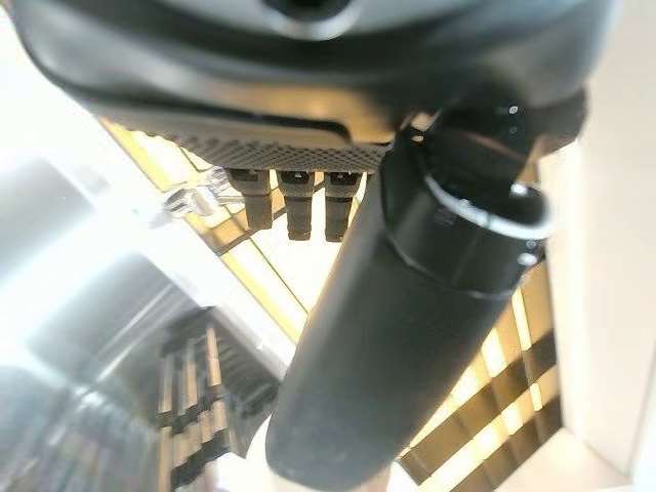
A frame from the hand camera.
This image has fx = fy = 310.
the camera and the surface at (203, 148) less than 200mm apart? True or false?

true

What depth does the camera see the surface at (366, 245) at?

around 64mm

hey which is further back, the surface at (259, 187) or the surface at (459, 80)

the surface at (259, 187)

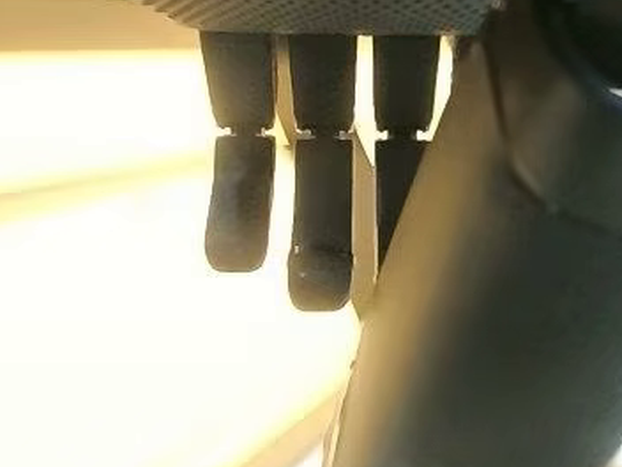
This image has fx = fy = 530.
the camera and the surface at (202, 4) less than 30mm apart? True or false?

false

What depth does the camera see the surface at (419, 310) at?

around 73mm

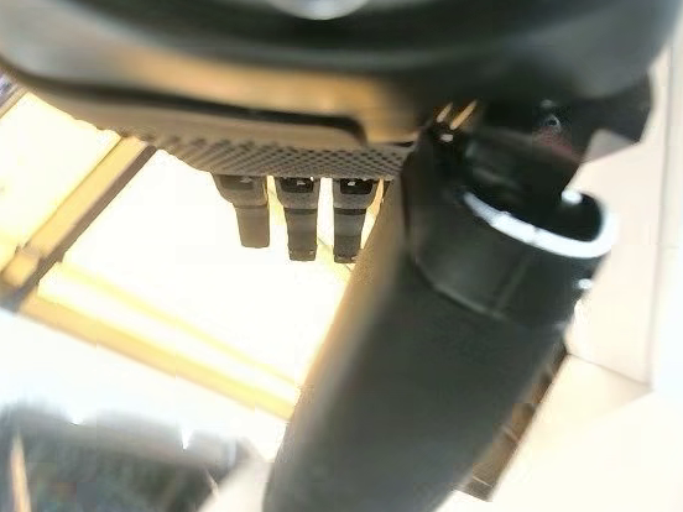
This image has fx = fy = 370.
the camera and the surface at (286, 475) less than 160mm apart? True or false?

true

What depth does the camera see the surface at (502, 301) at?

around 56mm

